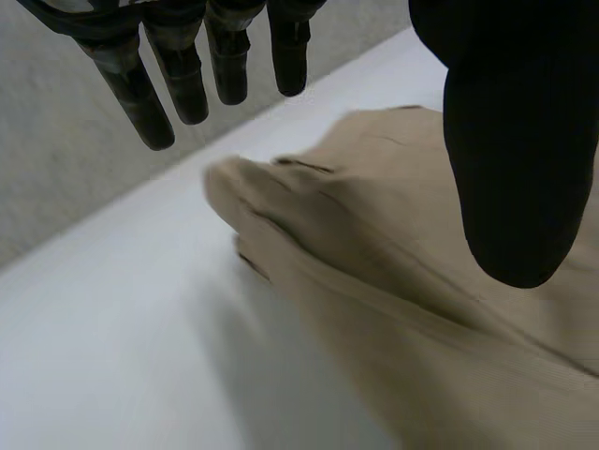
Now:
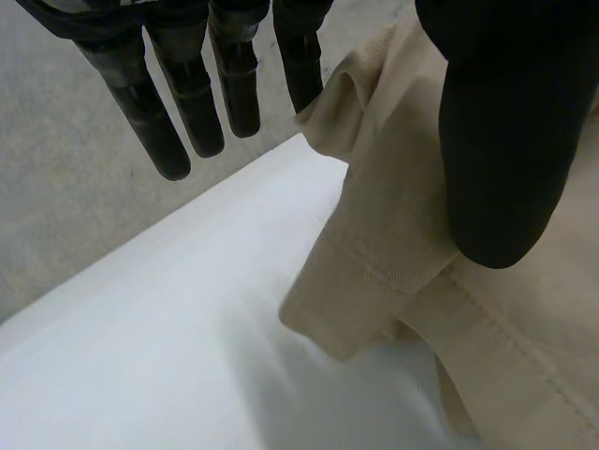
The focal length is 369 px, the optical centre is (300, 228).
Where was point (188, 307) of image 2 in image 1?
[106, 322]
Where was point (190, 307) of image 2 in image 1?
[108, 322]
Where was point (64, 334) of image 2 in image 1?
out of view
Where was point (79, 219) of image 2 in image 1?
out of view
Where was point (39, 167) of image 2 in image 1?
out of view
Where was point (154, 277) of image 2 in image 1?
[73, 283]
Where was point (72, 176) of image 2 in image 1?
out of view
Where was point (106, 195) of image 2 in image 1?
[22, 185]
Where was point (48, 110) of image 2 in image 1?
out of view
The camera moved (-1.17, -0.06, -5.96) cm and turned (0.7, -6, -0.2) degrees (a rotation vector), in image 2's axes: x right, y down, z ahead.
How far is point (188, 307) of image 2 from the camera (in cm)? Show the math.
Match in image 1: (106, 322)
Lens distortion: small
With the camera's turn undone = (106, 322) rotated by (-0.7, 6, 0.2) degrees = (152, 322)
Disparity in x = 152 − 188 = -36 px
Pixels from centre = 152 − 300 = -148 px
Depth = (focal length × move right − pixels from centre × move ahead) ÷ disparity = (369 × (-1.17) − (-148) × (-5.96)) ÷ (-36) = (-431.73 − 882.08) ÷ (-36) = -1313.81 ÷ (-36) = 36.5 cm
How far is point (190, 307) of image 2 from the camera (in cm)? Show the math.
Match in image 1: (108, 322)
Lens distortion: small
With the camera's turn undone = (108, 322) rotated by (-0.7, 6, 0.2) degrees = (154, 322)
Disparity in x = 154 − 190 = -36 px
Pixels from centre = 154 − 300 = -146 px
Depth = (focal length × move right − pixels from centre × move ahead) ÷ disparity = (369 × (-1.17) − (-146) × (-5.96)) ÷ (-36) = (-431.73 − 870.16) ÷ (-36) = -1301.89 ÷ (-36) = 36.2 cm
